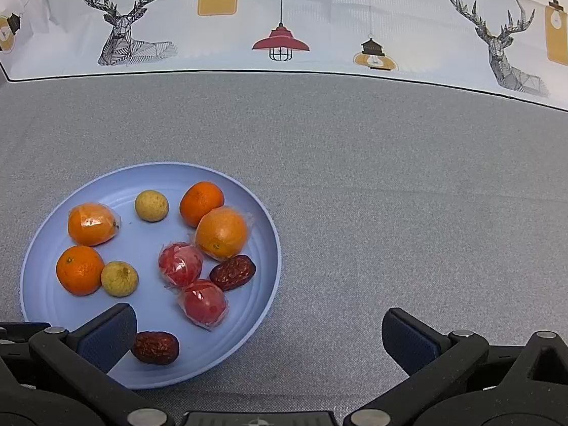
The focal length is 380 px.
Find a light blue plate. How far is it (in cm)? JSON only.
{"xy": [140, 240], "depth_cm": 29.8}
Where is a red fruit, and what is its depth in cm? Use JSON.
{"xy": [180, 259], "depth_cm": 25.6}
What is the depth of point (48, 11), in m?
0.522
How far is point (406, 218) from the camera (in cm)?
31.8
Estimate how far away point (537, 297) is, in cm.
25.6
